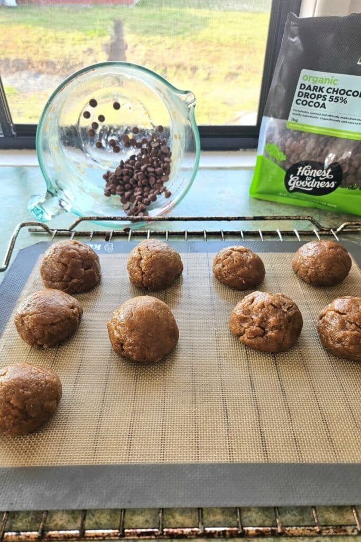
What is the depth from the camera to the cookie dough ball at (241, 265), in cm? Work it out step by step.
Edges: (212, 268), (265, 268)
Real span across the view: about 4.9 cm
Apparent span = 265 - 212 = 53 px
Focal length: about 390 px
Depth = focal length * real span / apparent span = 390 * 4.9 / 53 = 36.1 cm
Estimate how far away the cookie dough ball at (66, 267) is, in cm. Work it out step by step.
Edges: (39, 268), (100, 268)
Real span across the view: about 5.5 cm
Apparent span = 100 - 39 = 61 px
Depth = focal length * real span / apparent span = 390 * 5.5 / 61 = 35.2 cm
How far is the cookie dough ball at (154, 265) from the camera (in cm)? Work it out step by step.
Edges: (126, 265), (183, 265)
Real span across the view: about 5.2 cm
Apparent span = 183 - 126 = 57 px
Depth = focal length * real span / apparent span = 390 * 5.2 / 57 = 35.6 cm
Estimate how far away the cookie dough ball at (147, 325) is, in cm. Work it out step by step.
Edges: (107, 329), (178, 329)
Real span across the view: about 5.4 cm
Apparent span = 178 - 107 = 71 px
Depth = focal length * real span / apparent span = 390 * 5.4 / 71 = 29.7 cm
